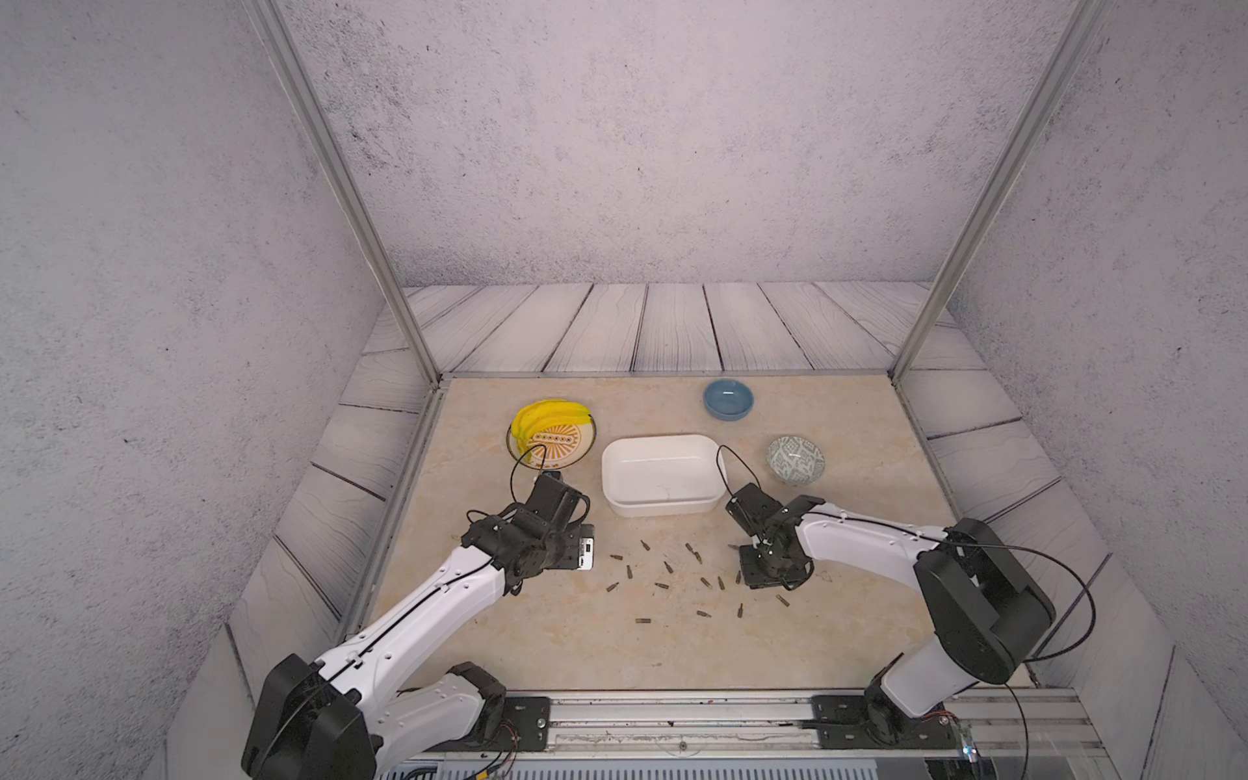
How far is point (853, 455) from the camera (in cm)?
106.9
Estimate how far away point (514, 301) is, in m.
1.115
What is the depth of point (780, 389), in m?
1.209
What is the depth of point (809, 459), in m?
1.033
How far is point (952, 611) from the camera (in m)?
0.453
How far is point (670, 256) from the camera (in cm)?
103.2
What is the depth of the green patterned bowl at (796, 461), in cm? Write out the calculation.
Edge pixels: (767, 461), (826, 461)
Actual size ≈ 11.7 cm
Apparent size = 826 - 767 = 59 px
Focal length ≈ 490 px
Distance = focal length * actual size / apparent size = 490 * 11.7 / 59 = 97.2 cm
